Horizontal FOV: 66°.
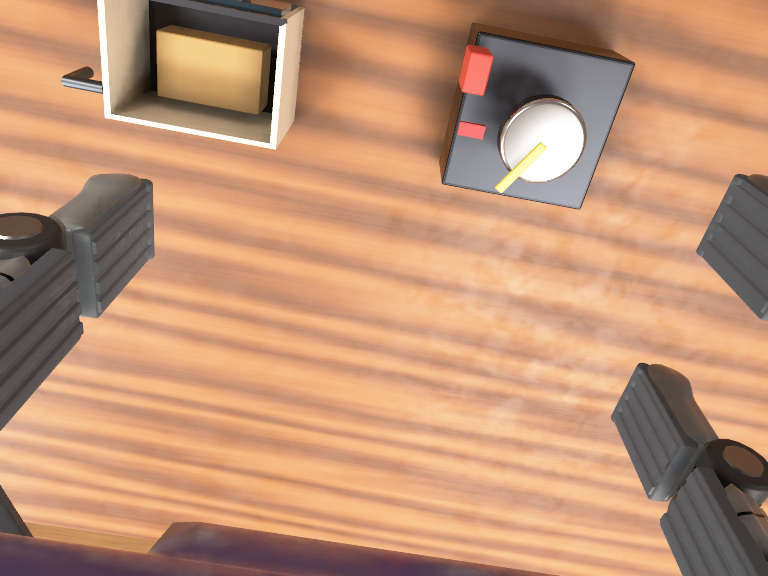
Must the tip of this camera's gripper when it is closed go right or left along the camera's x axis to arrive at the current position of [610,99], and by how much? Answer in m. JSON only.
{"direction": "right", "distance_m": 0.179}

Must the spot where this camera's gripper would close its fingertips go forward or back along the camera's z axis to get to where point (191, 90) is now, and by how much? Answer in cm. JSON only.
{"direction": "forward", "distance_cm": 36.8}

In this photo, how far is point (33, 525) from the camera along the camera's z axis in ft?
7.11

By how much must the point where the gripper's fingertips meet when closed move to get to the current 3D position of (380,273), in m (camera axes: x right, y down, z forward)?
(-0.012, -0.010, 0.503)

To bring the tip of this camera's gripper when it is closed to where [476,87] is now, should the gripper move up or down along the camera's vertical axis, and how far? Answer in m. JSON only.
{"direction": "up", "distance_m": 0.146}

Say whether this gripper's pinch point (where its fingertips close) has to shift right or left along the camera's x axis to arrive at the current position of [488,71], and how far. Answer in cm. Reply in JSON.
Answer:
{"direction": "right", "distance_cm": 7.0}

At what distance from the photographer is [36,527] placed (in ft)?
7.13

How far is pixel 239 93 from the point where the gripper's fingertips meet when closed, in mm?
423

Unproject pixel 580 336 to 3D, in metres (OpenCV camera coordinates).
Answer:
(0.227, 0.056, 0.682)

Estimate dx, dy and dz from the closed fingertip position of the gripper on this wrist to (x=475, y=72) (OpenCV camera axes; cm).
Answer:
(6.1, -15.6, 29.6)

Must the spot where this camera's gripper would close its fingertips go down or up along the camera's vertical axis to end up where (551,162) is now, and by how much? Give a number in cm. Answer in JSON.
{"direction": "up", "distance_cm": 9.4}

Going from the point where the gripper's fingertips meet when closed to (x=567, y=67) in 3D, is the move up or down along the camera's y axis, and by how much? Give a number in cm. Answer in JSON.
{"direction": "up", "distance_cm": 17.2}

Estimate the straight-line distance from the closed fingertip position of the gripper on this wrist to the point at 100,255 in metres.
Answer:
0.07

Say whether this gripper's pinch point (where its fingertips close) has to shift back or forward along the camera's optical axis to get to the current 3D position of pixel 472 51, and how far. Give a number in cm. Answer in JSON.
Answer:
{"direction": "forward", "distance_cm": 29.1}

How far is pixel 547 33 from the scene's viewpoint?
51.9cm

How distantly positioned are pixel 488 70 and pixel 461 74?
3.0 centimetres

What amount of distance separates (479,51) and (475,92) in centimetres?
2.9

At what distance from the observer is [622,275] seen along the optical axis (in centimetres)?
63.9

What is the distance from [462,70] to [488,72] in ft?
0.10

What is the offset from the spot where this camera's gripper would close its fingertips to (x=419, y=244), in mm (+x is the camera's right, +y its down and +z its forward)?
(30, -40, 483)
